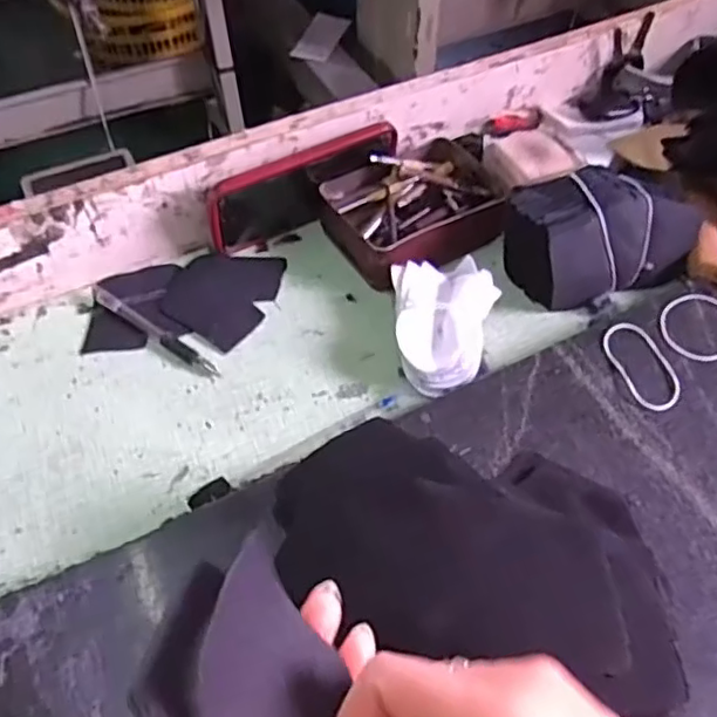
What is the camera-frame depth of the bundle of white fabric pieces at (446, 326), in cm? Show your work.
Opposite edges: (427, 262), (427, 396)
Actual size parallel to the image plane ≈ 9.5 cm
Apparent size = 396 - 262 = 134 px
Focal length ≈ 700 px
Distance = focal length · actual size / apparent size = 700 · 9.5 / 134 = 49.6 cm
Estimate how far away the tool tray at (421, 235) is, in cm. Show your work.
Opposite edges: (343, 255), (491, 176)
Actual size parallel to the image plane ≈ 13.3 cm
Apparent size = √((491 - 343)² + (255 - 176)²) = 168 px
Distance = focal length · actual size / apparent size = 700 · 13.3 / 168 = 55.4 cm
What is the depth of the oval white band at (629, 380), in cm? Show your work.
Opposite edges: (613, 324), (671, 409)
Actual size parallel to the image plane ≈ 6.8 cm
Apparent size = √((671 - 613)² + (409 - 324)²) = 103 px
Distance = focal length · actual size / apparent size = 700 · 6.8 / 103 = 46.2 cm
